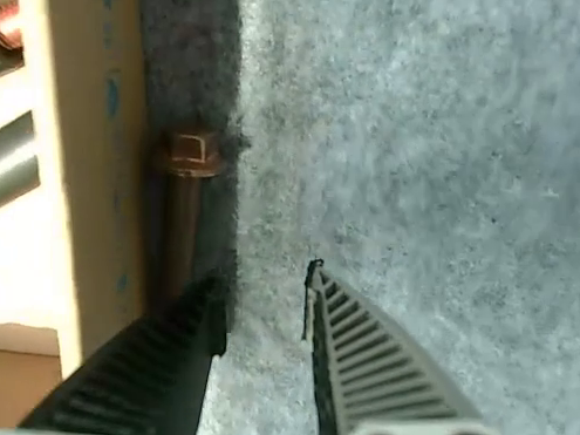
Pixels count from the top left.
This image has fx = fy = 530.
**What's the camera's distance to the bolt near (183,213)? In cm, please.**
Around 13.8 cm

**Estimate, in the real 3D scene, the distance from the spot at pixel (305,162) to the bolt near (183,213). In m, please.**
Around 0.035 m

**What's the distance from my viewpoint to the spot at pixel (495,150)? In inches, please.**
Around 5.5 in

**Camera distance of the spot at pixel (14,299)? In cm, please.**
Around 16.1 cm

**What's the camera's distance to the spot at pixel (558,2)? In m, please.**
Around 0.126 m

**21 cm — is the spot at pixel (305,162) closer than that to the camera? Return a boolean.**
True

